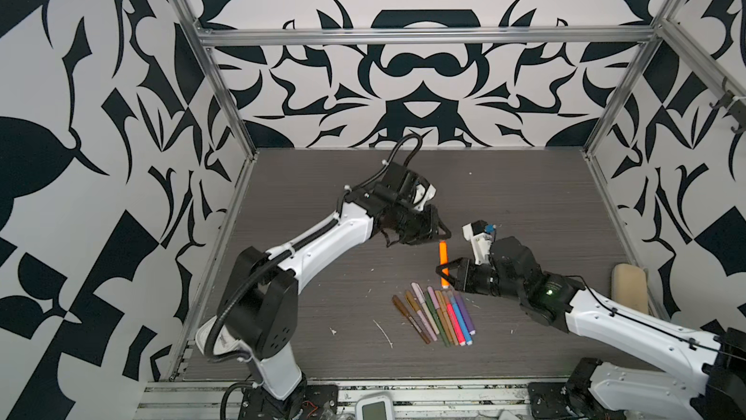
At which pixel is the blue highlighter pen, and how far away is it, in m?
(468, 341), 0.824 m
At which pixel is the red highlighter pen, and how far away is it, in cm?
(447, 302), 88.2 cm
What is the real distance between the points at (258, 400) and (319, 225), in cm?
46.5
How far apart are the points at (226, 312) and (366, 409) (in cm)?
44.4
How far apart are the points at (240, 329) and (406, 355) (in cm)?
45.2
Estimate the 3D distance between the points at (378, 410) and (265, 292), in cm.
41.8
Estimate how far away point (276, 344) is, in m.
0.491
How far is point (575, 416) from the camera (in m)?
0.725
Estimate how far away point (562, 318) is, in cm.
56.2
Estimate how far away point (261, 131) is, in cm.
120.7
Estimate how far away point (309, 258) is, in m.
0.503
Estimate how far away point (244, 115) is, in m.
1.163
